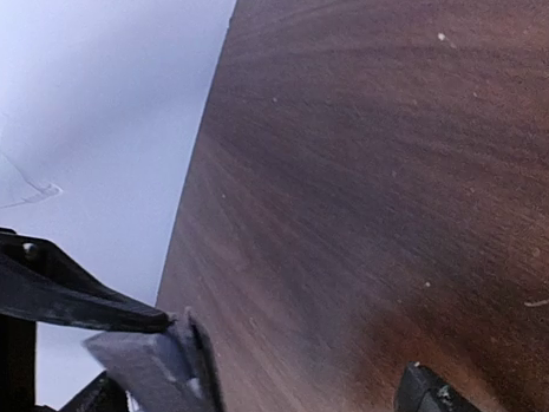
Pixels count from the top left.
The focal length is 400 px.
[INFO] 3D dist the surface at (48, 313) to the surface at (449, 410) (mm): 104
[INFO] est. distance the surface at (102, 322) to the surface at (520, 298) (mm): 116
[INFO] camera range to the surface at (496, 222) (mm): 107
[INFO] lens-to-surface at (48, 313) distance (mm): 98
